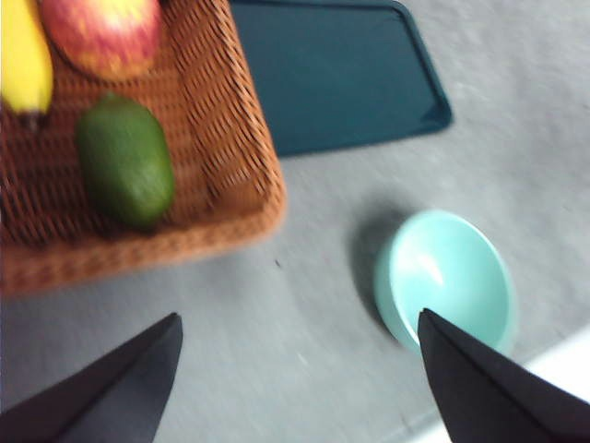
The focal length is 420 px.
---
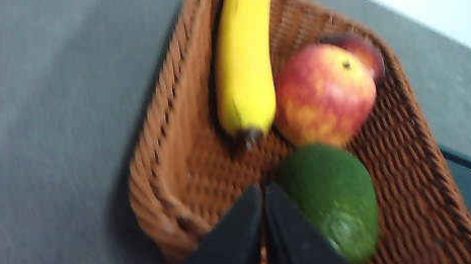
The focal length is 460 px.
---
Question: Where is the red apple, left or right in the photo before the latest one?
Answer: Left.

